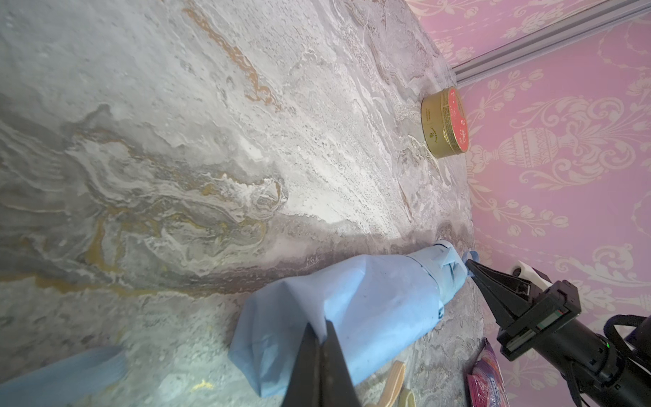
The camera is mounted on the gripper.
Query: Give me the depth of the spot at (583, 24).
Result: approximately 45.4 centimetres
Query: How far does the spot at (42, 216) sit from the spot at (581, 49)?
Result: approximately 77.4 centimetres
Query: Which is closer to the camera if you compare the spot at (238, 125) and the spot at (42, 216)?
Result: the spot at (42, 216)
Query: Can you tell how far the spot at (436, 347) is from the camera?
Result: approximately 31.6 centimetres
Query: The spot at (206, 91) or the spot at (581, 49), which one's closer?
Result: the spot at (206, 91)
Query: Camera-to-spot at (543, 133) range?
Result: approximately 50.6 centimetres
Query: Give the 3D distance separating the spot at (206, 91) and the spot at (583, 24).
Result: approximately 69.5 centimetres
